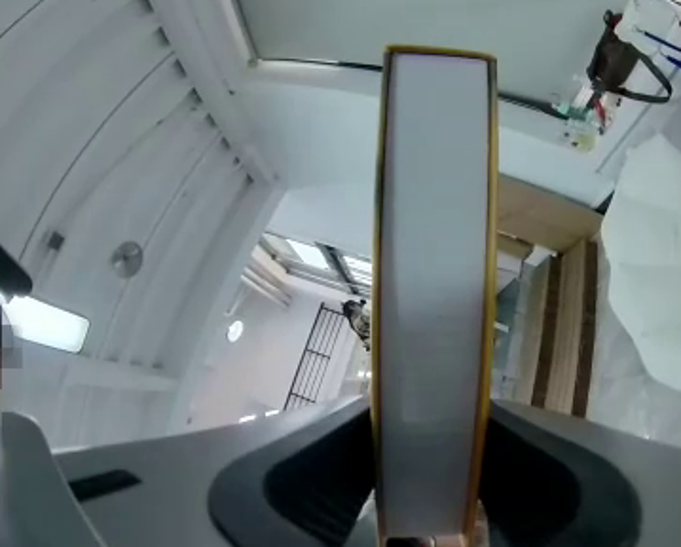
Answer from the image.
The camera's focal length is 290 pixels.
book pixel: (433,295)
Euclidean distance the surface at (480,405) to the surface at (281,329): 7.6 m.
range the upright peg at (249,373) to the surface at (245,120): Can't see any upright peg.
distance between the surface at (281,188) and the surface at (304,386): 5.3 m.
